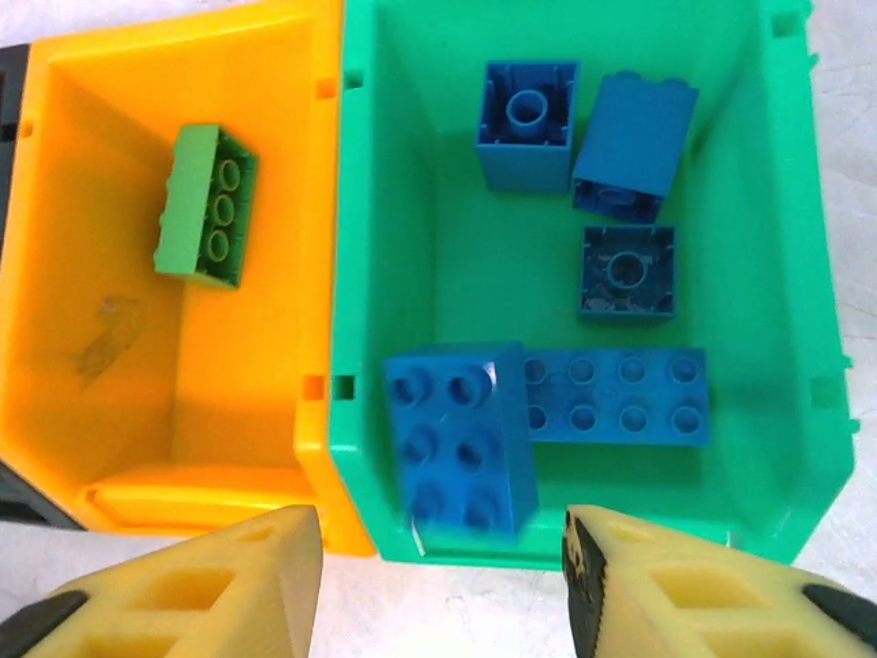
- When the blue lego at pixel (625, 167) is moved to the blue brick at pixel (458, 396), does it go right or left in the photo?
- left
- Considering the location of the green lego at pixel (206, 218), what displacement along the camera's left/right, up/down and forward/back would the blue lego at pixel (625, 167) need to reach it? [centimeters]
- left 15.9 cm / down 0.7 cm / forward 4.8 cm
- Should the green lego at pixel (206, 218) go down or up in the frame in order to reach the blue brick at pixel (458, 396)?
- down
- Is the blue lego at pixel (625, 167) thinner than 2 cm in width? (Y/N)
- N
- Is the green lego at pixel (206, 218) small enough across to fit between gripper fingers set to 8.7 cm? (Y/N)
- Y
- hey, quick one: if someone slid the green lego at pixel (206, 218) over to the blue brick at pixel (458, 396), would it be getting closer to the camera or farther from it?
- closer
